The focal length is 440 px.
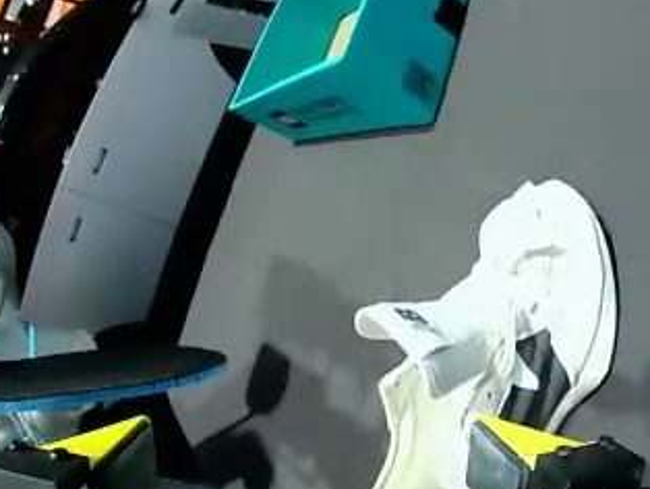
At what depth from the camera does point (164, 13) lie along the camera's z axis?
230.4cm

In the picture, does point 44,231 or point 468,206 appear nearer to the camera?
point 468,206

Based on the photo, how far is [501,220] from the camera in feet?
0.996

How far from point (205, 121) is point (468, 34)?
233.4 centimetres

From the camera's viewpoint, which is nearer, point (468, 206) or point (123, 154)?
point (468, 206)

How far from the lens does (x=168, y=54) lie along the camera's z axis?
7.793ft

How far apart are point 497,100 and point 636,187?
0.191m

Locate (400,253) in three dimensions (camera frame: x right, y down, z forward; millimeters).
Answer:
(82, 10, 474)

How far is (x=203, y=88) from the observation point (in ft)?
8.304

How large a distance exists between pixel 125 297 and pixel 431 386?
2.600 metres

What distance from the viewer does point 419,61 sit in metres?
0.467

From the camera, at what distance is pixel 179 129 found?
249.1 centimetres

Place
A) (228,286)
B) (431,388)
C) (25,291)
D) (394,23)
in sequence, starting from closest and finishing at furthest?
(431,388) < (394,23) < (228,286) < (25,291)

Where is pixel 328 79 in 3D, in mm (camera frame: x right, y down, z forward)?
(5, -187, 474)

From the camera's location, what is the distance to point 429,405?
264 mm

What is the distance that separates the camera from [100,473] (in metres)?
0.072

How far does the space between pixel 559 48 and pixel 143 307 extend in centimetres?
261.7

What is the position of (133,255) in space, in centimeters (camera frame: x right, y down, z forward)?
(-114.3, 5.9, 245.1)

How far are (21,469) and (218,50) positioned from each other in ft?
9.342

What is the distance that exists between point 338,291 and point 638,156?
37.9cm

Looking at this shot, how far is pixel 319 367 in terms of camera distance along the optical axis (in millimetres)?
523

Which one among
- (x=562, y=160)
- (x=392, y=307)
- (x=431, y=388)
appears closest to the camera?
(x=431, y=388)

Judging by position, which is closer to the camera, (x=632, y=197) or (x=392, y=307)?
(x=392, y=307)
